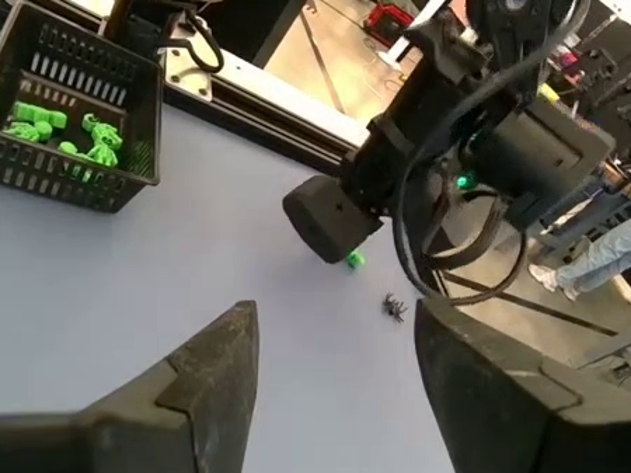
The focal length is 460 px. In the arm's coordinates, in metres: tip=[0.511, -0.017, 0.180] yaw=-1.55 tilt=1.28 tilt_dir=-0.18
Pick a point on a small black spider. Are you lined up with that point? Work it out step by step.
Small black spider: at (393, 306)
Spot straight below the gripper: below the image
Error right in the image ≈ 0.223 m
Error up in the image ≈ 0.240 m
Image right, in the arm's axes = (cos(yaw), sin(yaw)) = (cos(-1.55), sin(-1.55)) = (0.021, -1.000)
Image up, in the arm's axes = (-sin(yaw), cos(yaw)) = (1.000, 0.021)
Move = error right * image right + error up * image up = 0.223 * (0.021, -1.000) + 0.240 * (1.000, 0.021) = (0.245, -0.218) m
New position = tip + move = (0.511, -0.017) + (0.245, -0.218) = (0.756, -0.235) m
Length of the move = sqrt(0.245^2 + (-0.218)^2) = 0.328 m
Lined up (within 0.02 m)? 0.328 >= 0.02, so no
